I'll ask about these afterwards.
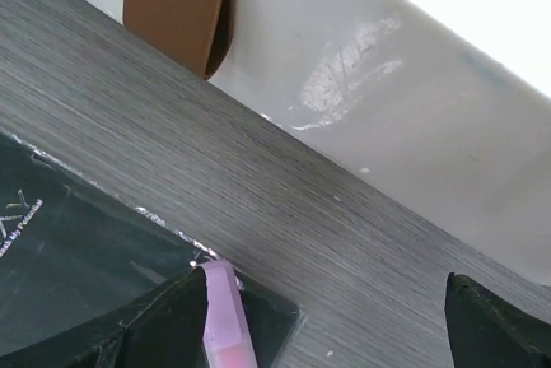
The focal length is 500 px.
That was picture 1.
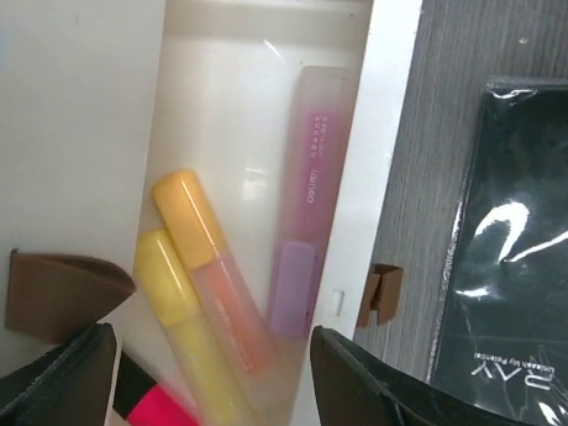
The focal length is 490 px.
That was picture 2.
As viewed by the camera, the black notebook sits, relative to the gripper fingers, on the right.
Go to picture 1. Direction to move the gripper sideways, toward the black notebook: left.
